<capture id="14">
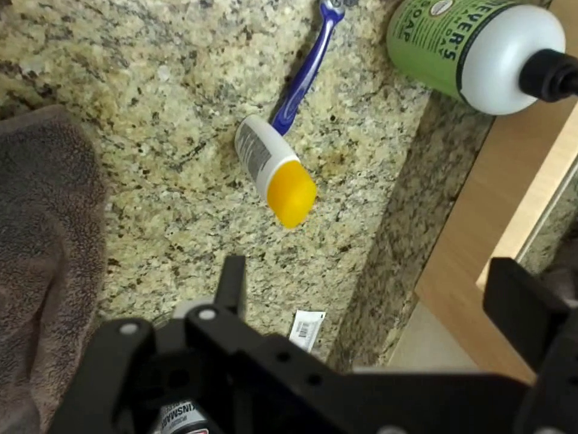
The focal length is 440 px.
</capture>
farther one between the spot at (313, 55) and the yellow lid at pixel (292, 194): The spot at (313, 55)
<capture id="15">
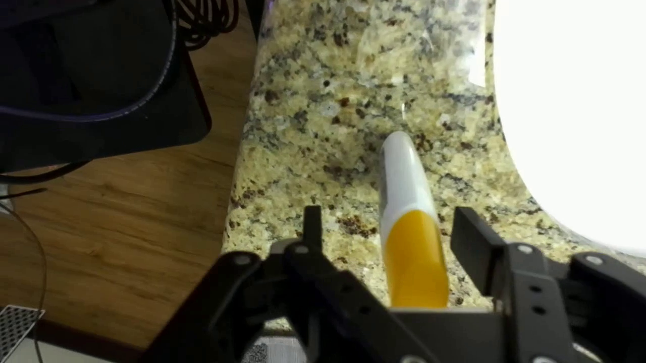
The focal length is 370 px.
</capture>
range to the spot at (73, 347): 1.865 m
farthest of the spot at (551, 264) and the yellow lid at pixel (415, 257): The yellow lid at pixel (415, 257)
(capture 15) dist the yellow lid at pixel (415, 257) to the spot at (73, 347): 2.291 m
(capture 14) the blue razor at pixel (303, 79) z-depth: 0.333 m
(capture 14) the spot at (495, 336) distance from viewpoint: 0.341 m
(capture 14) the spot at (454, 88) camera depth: 0.294 m
